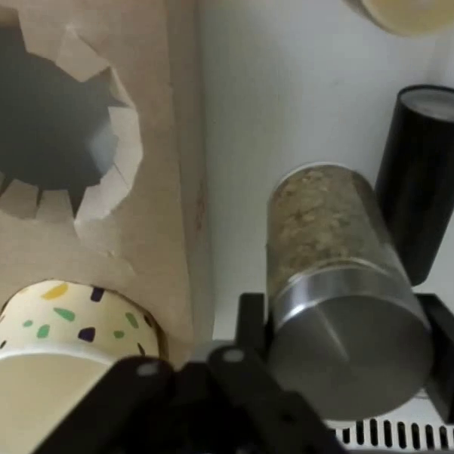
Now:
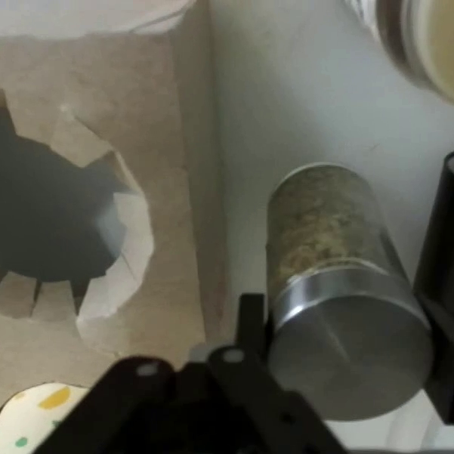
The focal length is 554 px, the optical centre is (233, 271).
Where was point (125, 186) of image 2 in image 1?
[118, 101]
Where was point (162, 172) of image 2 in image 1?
[151, 88]
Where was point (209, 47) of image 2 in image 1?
out of view
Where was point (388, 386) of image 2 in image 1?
moved
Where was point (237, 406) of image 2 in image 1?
on the gripper
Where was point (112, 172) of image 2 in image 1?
[107, 87]
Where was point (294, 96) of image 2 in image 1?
[268, 31]
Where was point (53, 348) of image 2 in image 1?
[53, 247]
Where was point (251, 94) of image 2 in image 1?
[231, 27]
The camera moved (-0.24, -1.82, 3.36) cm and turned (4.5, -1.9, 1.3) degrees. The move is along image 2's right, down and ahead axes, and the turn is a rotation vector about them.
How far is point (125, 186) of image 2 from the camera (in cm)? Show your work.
In image 1: (118, 101)
Lens distortion: small
With the camera's turn undone = (118, 101) rotated by (-4.5, 1.9, -1.3) degrees = (136, 151)
Disparity in y = 151 - 186 = -35 px
Pixels from centre = 151 - 271 = -120 px
Depth = (focal length * move down - pixels from centre * move ahead) / disparity = (554 * (-1.82) - (-120) * 3.36) / (-35) = (-1008.28 - (-403.2)) / (-35) = -605.08 / (-35) = 17.3 cm
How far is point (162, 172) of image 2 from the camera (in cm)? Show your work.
In image 1: (151, 88)
Lens distortion: small
With the camera's turn undone = (151, 88) rotated by (-4.5, 1.9, -1.3) degrees = (168, 137)
Disparity in y = 137 - 172 = -35 px
Pixels from centre = 137 - 271 = -134 px
Depth = (focal length * move down - pixels from centre * move ahead) / disparity = (554 * (-1.82) - (-134) * 3.36) / (-35) = (-1008.28 - (-450.24)) / (-35) = -558.04 / (-35) = 15.9 cm
